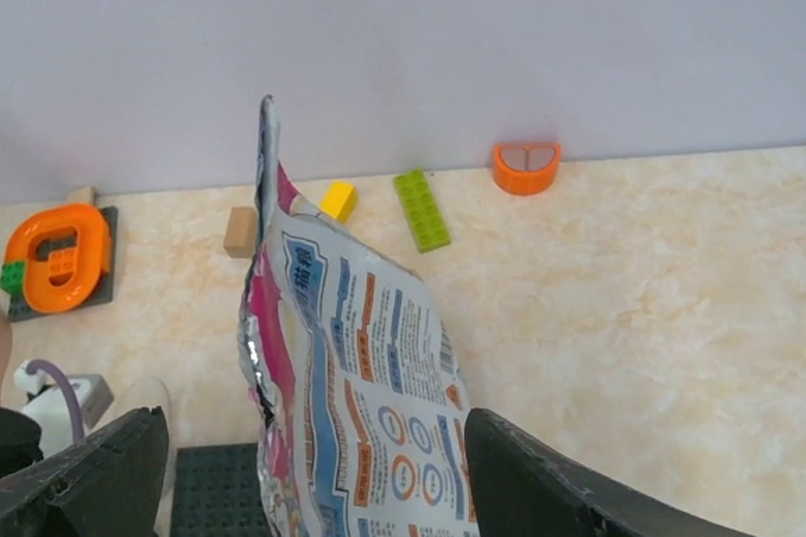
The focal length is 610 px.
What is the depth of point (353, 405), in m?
0.320
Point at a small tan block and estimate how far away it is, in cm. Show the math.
Pixel: (241, 219)
Edge pixels: (237, 257), (244, 206)
Size in pixels = sqrt((244 - 237)^2 + (257 - 206)^2) = 51 px
Physical size: about 5.6 cm
Depth = focal length * physical size / size in pixels = 610 * 5.6 / 51 = 67.0 cm
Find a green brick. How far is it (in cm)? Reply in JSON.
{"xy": [427, 223], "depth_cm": 61.1}
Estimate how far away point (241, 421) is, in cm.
57.7
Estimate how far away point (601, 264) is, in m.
0.561
